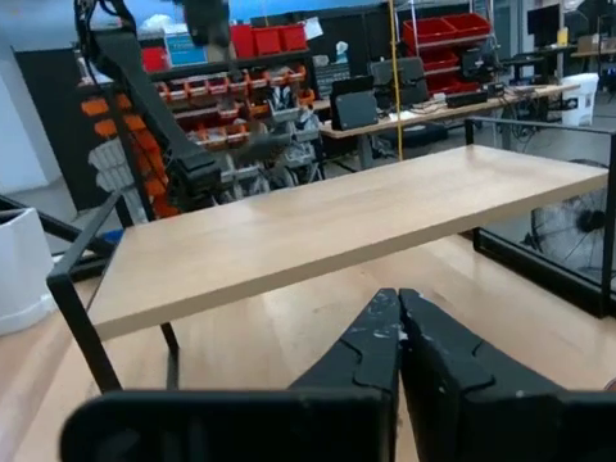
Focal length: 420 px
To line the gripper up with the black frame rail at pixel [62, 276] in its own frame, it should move 16.6 cm left and 4.2 cm down.
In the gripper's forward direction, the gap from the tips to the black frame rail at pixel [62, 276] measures 10.0 cm.
